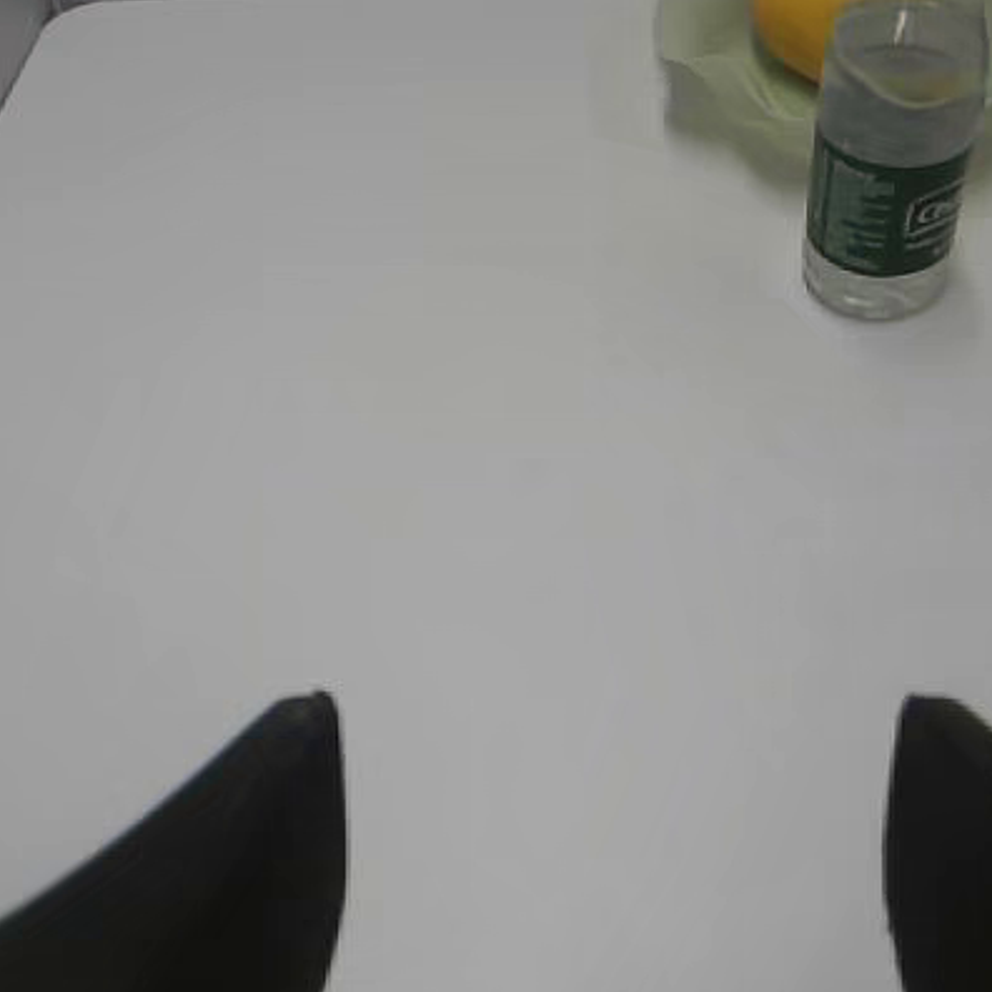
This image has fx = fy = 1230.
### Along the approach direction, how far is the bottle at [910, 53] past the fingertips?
344 mm.

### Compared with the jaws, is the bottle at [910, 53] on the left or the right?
Right.

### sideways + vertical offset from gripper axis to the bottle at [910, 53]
Right by 107 mm / up by 49 mm.

